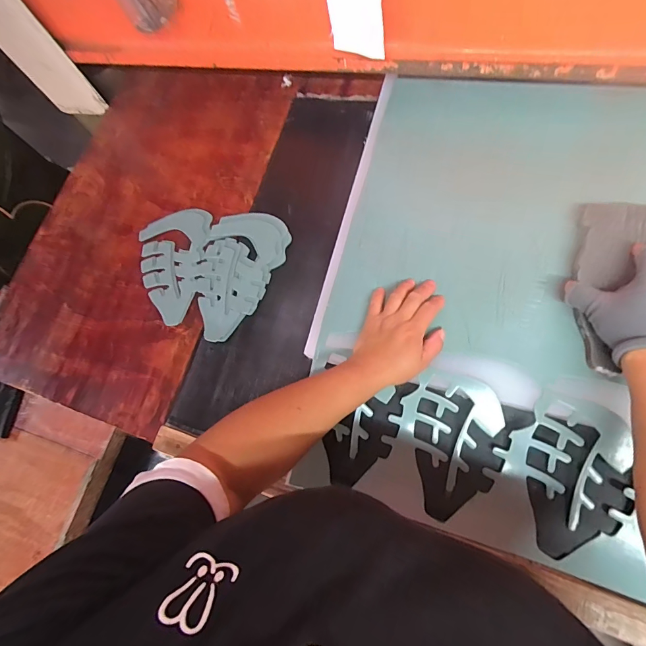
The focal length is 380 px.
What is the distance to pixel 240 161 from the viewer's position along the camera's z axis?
66.0cm

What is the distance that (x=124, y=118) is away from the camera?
0.741 m

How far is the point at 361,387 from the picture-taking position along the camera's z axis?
16.96 inches

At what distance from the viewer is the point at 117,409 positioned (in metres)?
0.593

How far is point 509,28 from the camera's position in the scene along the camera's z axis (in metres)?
0.466

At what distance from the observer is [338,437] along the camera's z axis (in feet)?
1.587

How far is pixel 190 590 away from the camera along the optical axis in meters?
0.201

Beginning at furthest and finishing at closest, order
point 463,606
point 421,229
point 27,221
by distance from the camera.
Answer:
1. point 27,221
2. point 421,229
3. point 463,606

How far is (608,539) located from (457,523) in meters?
0.146

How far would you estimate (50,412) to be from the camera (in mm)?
895

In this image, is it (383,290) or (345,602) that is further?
(383,290)

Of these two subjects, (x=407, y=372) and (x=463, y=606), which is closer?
(x=463, y=606)

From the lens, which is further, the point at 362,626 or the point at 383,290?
the point at 383,290

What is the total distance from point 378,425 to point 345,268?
0.210m

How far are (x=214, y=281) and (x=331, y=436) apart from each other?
29.5cm

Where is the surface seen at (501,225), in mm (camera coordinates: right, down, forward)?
(236, -129, 506)

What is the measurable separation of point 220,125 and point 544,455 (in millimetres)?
716

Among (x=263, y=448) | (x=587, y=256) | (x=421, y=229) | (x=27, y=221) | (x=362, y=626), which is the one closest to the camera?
(x=362, y=626)

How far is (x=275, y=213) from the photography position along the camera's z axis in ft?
1.978

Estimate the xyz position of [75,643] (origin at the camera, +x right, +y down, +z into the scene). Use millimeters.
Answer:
(-111, 144, 172)

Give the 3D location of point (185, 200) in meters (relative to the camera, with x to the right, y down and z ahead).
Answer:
(-0.238, -0.212, 0.665)

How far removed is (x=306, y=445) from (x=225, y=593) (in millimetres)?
199

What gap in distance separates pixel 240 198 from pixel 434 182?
30.8 centimetres
